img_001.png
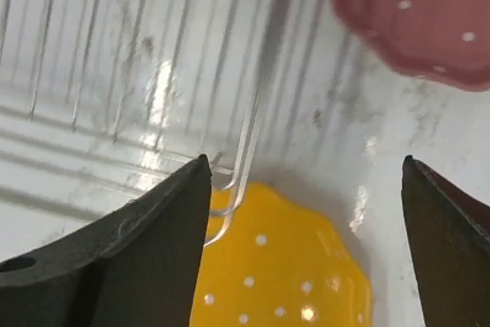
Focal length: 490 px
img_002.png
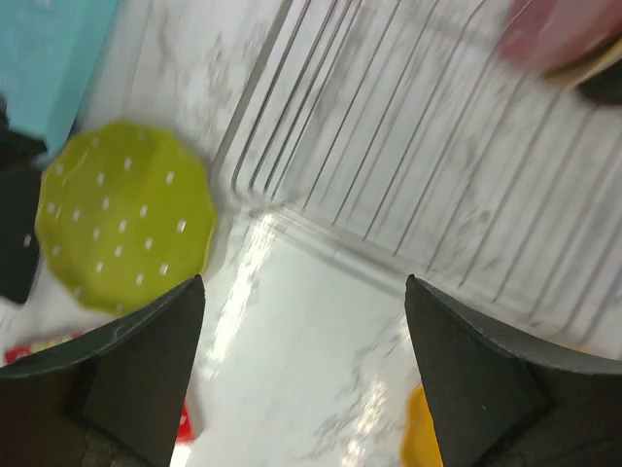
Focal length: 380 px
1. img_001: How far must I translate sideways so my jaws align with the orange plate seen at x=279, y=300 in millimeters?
left 21mm
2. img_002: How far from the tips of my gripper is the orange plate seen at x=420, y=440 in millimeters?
269mm
